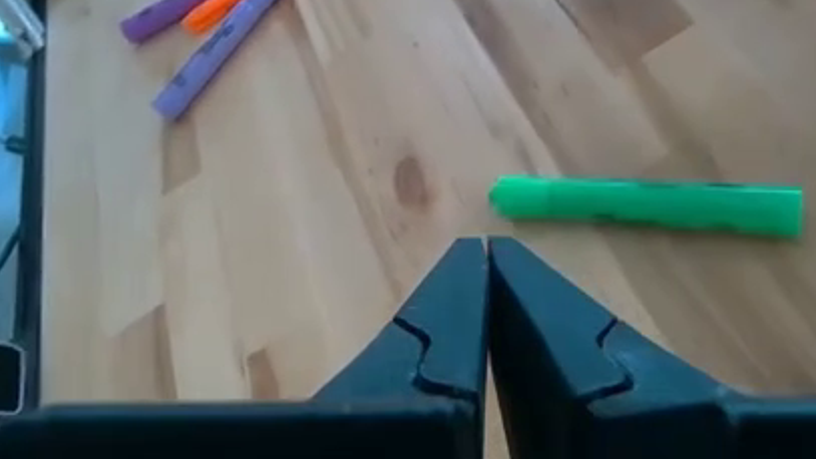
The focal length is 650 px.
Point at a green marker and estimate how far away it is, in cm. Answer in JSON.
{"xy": [694, 207], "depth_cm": 24.5}
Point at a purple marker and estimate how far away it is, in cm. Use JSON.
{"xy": [161, 17], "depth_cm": 47.8}
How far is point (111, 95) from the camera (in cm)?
47.9
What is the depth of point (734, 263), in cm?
24.3
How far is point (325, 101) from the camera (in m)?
0.378
